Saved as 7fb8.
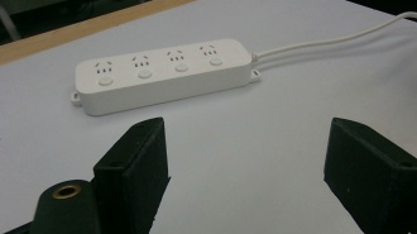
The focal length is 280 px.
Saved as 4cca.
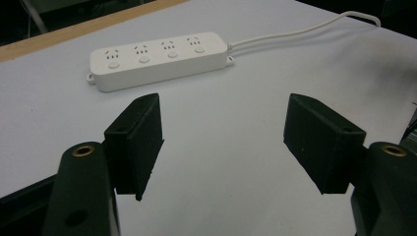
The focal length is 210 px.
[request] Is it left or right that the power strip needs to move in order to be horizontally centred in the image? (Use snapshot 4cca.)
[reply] Right.
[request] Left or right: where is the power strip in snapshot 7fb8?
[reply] Left.
